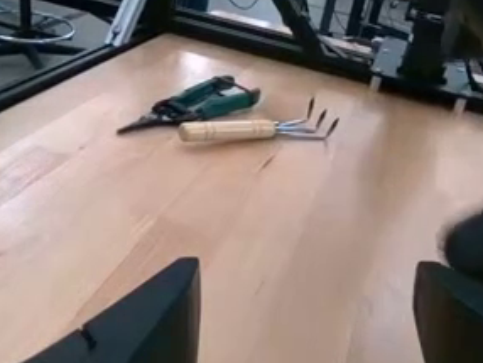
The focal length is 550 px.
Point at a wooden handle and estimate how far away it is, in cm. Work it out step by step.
Location: (228, 129)
Opposite edges: (179, 132), (274, 129)
Apparent span = sqrt((274 - 179)**2 + (132 - 129)**2) = 95 px
Physical span ~ 8.9 cm
Distance from the camera = focal length * physical span / apparent span = 550 * 8.9 / 95 = 51.5 cm
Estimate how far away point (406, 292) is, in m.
0.350
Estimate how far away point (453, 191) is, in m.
0.484
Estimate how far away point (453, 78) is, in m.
0.702
